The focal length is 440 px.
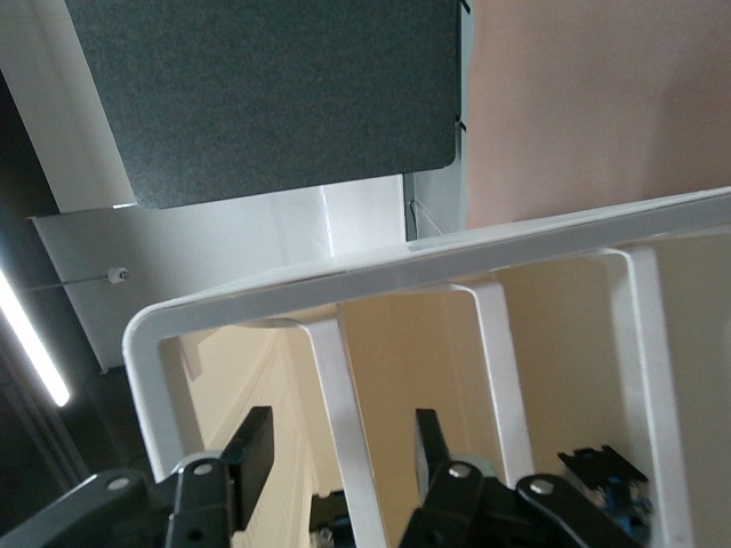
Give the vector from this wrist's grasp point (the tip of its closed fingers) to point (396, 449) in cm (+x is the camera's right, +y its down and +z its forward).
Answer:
(2.6, 3.2, 8.1)

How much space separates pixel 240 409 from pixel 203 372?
58 mm

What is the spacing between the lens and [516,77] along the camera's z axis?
0.448 metres

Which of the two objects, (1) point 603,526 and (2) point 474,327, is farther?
(2) point 474,327

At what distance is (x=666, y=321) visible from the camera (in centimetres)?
18.8

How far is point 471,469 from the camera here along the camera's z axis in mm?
116

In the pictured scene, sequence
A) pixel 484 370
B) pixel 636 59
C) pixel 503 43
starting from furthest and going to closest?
pixel 503 43 → pixel 636 59 → pixel 484 370

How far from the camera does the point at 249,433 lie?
13.8 cm

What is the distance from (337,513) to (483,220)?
0.470 meters

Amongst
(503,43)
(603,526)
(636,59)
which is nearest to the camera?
(603,526)

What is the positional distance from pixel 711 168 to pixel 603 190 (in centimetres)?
9.6

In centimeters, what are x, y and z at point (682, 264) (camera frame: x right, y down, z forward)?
(15.4, -0.7, 21.5)

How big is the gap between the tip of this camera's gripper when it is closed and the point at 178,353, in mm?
71

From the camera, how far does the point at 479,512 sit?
0.100 meters

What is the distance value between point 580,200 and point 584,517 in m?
0.330

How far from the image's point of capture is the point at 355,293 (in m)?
0.165

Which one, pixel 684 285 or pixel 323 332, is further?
pixel 684 285

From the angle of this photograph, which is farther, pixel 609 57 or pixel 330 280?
pixel 609 57

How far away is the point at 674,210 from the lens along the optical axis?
0.570 ft

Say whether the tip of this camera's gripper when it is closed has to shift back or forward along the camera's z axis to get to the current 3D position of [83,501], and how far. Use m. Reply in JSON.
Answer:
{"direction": "back", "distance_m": 0.064}

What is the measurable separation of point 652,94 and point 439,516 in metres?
0.303

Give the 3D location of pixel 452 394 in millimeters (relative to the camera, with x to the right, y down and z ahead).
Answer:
(46, 63, 243)

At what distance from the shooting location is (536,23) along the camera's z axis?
0.396 meters

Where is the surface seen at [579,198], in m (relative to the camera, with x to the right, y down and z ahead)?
(0.179, -0.069, 0.375)

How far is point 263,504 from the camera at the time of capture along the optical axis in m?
0.254

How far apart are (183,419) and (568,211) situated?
0.358m

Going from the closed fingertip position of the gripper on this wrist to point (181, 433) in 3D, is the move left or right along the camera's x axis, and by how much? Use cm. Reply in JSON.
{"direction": "left", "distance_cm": 5.9}
